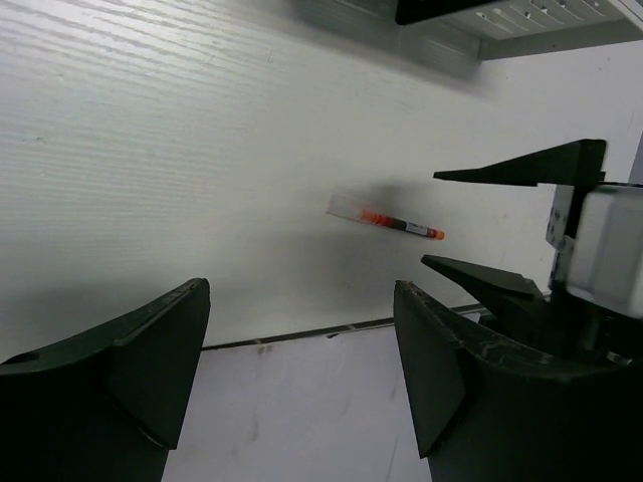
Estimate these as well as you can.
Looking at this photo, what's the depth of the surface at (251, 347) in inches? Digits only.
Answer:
11.9
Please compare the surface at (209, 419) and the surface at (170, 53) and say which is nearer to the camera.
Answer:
surface at (170, 53)
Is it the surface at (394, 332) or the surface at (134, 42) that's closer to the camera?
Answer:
surface at (134, 42)
